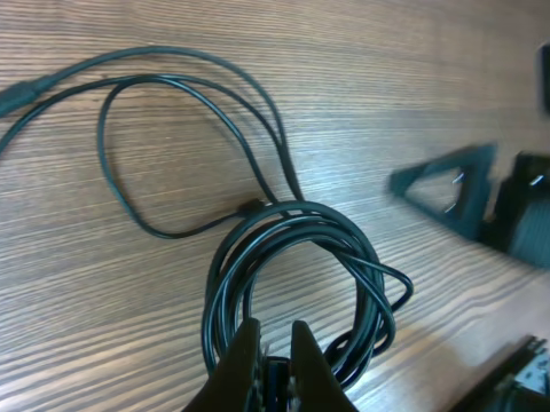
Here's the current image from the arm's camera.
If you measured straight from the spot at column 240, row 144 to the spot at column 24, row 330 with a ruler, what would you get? 173 mm
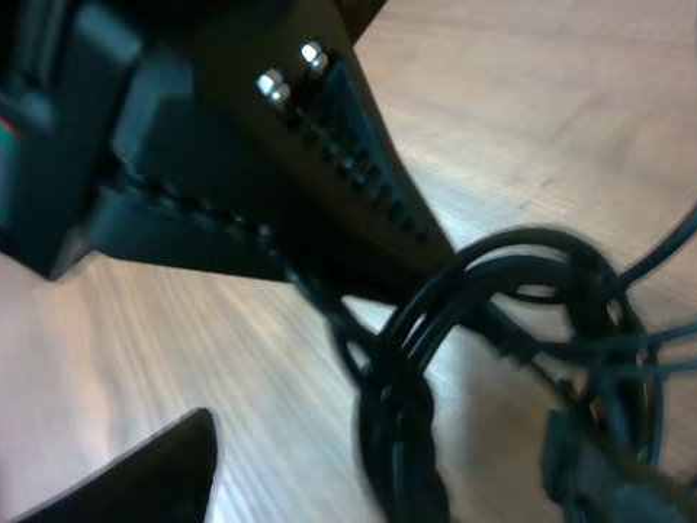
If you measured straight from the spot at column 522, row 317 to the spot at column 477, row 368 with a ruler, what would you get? 33 mm
